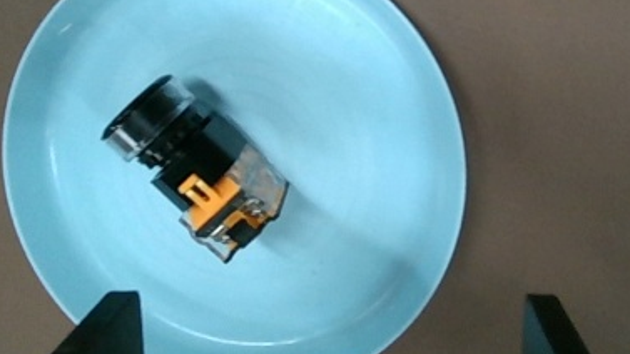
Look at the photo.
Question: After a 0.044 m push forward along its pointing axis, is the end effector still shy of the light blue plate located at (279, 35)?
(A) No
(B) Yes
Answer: (B) Yes

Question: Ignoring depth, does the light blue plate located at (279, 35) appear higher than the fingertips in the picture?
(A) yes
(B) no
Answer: (A) yes

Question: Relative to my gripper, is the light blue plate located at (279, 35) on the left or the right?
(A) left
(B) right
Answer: (A) left

